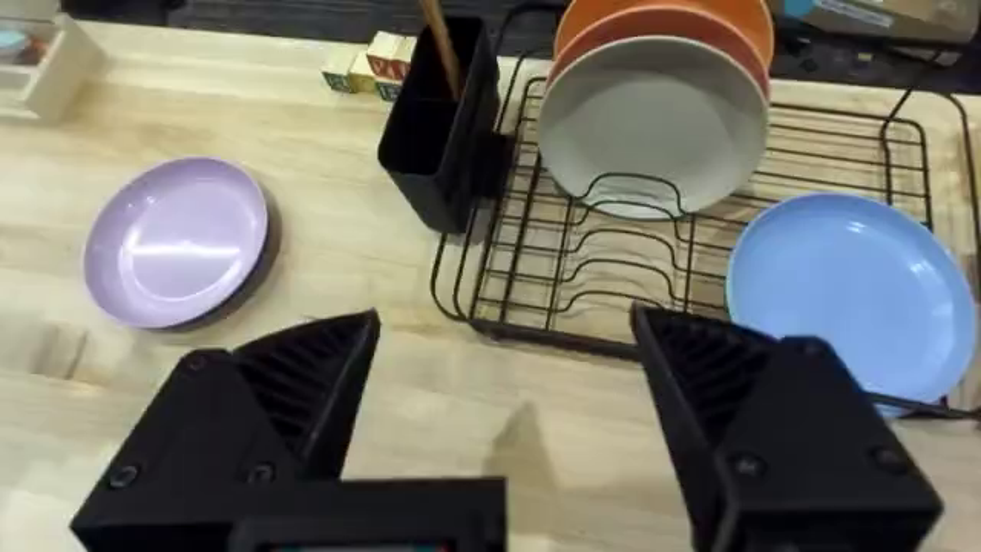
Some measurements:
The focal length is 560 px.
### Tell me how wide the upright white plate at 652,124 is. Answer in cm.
Approx. 17.2 centimeters.

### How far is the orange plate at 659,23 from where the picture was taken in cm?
Approx. 39.1 centimeters.

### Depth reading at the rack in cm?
Approx. 50.6 centimeters.

